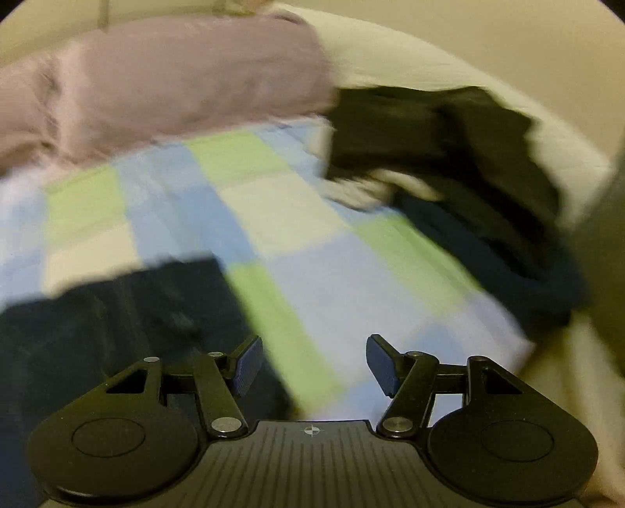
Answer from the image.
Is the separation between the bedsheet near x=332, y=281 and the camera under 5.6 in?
No
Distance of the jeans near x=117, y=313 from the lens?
Around 9.2 in
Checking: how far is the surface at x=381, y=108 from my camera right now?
Around 16.8 in
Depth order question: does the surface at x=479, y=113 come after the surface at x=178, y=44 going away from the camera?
No
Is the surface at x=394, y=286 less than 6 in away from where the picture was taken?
No
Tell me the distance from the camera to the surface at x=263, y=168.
Around 19.0 in
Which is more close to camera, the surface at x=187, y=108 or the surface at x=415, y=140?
The surface at x=415, y=140
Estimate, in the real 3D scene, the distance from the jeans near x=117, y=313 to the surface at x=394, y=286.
Around 12.1 in
